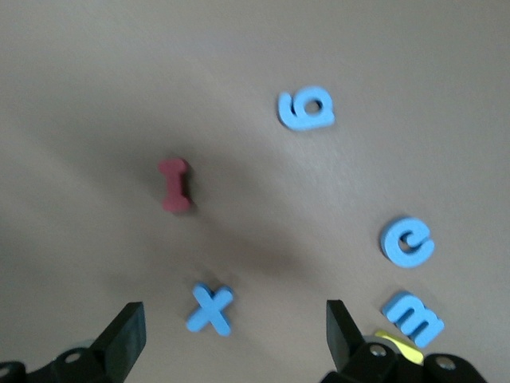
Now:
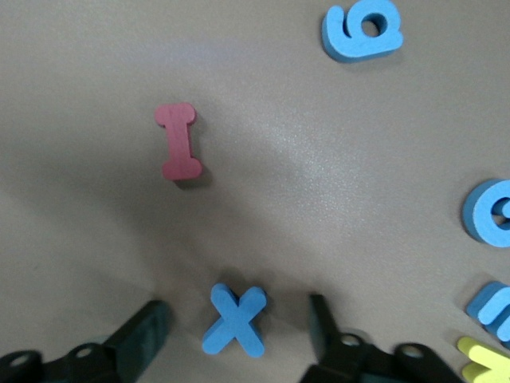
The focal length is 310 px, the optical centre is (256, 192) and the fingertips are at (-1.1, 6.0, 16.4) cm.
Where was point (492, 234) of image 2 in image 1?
[399, 257]
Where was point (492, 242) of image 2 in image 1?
[398, 263]
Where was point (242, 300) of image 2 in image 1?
[215, 295]
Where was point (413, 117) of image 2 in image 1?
[342, 172]
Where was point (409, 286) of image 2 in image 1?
[341, 292]
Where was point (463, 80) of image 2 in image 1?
[379, 148]
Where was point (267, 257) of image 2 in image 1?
[235, 265]
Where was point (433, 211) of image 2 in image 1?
[358, 239]
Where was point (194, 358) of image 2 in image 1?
[181, 334]
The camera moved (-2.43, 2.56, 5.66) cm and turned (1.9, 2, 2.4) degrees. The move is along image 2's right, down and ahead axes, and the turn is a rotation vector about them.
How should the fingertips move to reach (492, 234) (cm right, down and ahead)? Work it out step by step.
Same point in image 1: (399, 257)
Lens distortion: small
Without the rotation = (399, 257) rotated by (-1.9, -2, -2.4) degrees = (390, 261)
Parallax in x = 390 − 492 = -102 px
Pixels from centre = 390 − 256 = 134 px
Depth = (focal length × move right − pixels from centre × move ahead) / parallax = (310 × (-2.43) − 134 × 5.66) / (-102) = (-753.3 − 758.44) / (-102) = -1511.74 / (-102) = 14.8 cm
Right of the camera = (x − centre x) × depth / focal length = (492 − 256) × 14.8 / 310 = 11.3 cm
Down from the camera = (y − centre y) × depth / focal length = (234 − 192) × 14.8 / 310 = 2.0 cm
Offset = (right, down, depth) − fingertips = (11.3, 2.0, 14.8) − (-1.1, 6.0, 16.4) = (12.4, -4.0, -1.6) cm
Would the fingertips close on that exact spot? no
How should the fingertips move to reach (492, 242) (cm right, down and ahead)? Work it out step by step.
Same point in image 1: (398, 263)
Lens distortion: small
Without the rotation = (398, 263) rotated by (-1.9, -2, -2.4) degrees = (389, 267)
Parallax in x = 389 − 492 = -103 px
Pixels from centre = 389 − 256 = 133 px
Depth = (focal length × move right − pixels from centre × move ahead) / parallax = (310 × (-2.43) − 133 × 5.66) / (-103) = (-753.3 − 752.78) / (-103) = -1506.08 / (-103) = 14.6 cm
Right of the camera = (x − centre x) × depth / focal length = (492 − 256) × 14.6 / 310 = 11.1 cm
Down from the camera = (y − centre y) × depth / focal length = (242 − 192) × 14.6 / 310 = 2.4 cm
Offset = (right, down, depth) − fingertips = (11.1, 2.4, 14.6) − (-1.1, 6.0, 16.4) = (12.2, -3.6, -1.8) cm
Would the fingertips close on that exact spot? no
